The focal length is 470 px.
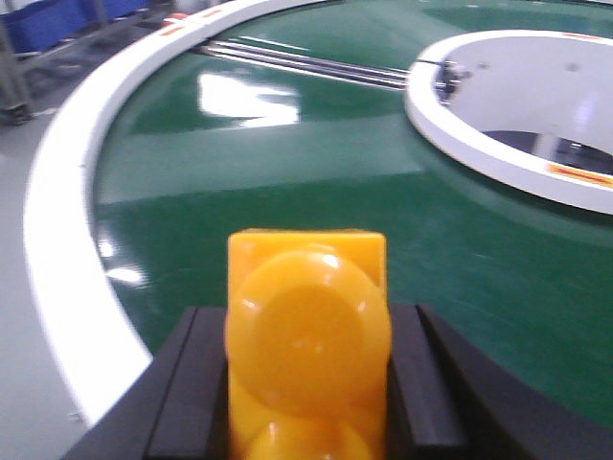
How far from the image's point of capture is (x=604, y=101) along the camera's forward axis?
3.422 ft

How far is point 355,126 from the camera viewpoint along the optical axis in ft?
2.539

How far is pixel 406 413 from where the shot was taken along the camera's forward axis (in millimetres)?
77

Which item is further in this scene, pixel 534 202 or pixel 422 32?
pixel 422 32

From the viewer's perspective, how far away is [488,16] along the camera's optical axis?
1.279 meters

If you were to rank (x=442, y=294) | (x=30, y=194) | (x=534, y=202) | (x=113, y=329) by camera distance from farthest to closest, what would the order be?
(x=534, y=202)
(x=30, y=194)
(x=442, y=294)
(x=113, y=329)

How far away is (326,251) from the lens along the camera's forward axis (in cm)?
9.3

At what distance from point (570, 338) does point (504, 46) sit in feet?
2.598

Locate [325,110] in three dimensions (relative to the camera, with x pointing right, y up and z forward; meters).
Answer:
(0.034, 0.180, 0.821)

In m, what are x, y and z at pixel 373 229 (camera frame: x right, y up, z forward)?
(0.081, -0.018, 0.568)

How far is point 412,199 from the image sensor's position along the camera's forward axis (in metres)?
0.616

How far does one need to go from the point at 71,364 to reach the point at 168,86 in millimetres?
638

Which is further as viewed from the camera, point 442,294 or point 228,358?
point 442,294

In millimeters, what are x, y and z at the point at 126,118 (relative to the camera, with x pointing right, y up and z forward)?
(-294, 159, 785)

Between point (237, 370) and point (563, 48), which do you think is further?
point (563, 48)

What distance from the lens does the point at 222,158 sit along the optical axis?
692 millimetres

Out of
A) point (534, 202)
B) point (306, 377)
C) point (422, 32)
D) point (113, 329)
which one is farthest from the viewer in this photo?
point (422, 32)

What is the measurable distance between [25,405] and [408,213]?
46.46 inches

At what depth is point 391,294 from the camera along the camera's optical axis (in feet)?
1.594

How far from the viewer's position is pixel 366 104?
84.0cm

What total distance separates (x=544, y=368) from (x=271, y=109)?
1.898 feet

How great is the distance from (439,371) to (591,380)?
40.1 centimetres

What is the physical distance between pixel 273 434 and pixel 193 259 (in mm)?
466
